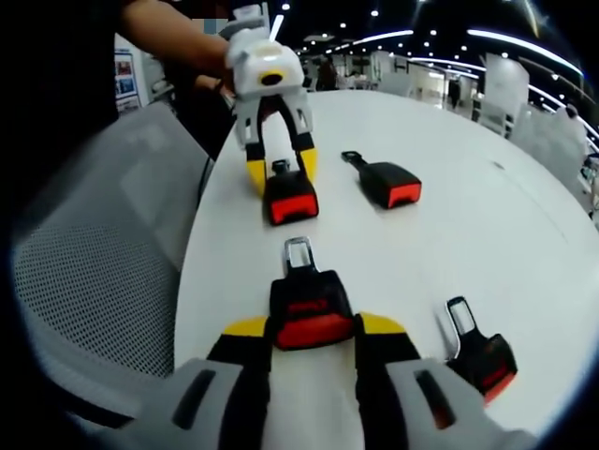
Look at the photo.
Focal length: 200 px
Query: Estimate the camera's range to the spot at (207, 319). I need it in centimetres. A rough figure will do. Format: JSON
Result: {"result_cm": 13}
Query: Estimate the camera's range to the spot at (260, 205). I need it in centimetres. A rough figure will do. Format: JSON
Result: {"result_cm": 23}
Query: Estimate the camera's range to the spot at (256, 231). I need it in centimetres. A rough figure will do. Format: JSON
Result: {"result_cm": 20}
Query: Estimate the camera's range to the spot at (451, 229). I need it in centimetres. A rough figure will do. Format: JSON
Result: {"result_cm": 17}
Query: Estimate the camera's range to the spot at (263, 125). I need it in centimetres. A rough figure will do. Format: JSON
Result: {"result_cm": 55}
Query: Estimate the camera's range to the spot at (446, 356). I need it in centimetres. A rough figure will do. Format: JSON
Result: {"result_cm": 9}
